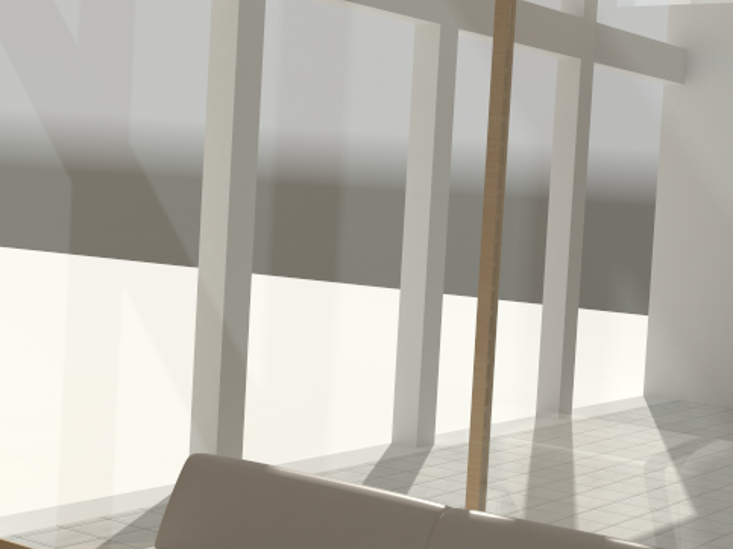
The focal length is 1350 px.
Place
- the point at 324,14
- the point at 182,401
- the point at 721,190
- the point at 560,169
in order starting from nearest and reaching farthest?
the point at 721,190 → the point at 560,169 → the point at 324,14 → the point at 182,401

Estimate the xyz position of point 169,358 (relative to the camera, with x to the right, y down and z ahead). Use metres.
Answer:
(-0.72, 0.31, 5.03)

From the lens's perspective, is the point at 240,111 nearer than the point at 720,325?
No

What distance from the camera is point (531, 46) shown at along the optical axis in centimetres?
401

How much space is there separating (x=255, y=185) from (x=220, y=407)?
31.7 inches

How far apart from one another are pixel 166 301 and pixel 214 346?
0.30 metres

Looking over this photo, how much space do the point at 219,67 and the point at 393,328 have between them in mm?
1197

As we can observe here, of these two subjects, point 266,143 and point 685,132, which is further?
point 266,143

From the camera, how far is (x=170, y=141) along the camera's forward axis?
5008 millimetres

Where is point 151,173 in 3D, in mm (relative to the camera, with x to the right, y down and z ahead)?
(-795, -375, 5072)

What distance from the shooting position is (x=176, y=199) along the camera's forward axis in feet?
16.4

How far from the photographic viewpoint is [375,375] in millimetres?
4426

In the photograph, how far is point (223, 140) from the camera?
15.9ft

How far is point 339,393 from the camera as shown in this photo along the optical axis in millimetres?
4521

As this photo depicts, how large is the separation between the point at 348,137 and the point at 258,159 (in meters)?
0.41

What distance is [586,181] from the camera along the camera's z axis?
3897mm

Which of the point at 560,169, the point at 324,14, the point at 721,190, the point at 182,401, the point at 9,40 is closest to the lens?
the point at 721,190

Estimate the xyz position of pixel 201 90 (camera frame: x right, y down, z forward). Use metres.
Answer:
(-0.59, -0.66, 4.91)

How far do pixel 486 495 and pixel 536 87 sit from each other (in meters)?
1.25

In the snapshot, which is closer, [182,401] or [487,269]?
[487,269]

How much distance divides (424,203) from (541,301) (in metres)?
0.54

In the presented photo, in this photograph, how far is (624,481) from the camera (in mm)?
3830

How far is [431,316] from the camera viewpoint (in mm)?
4282
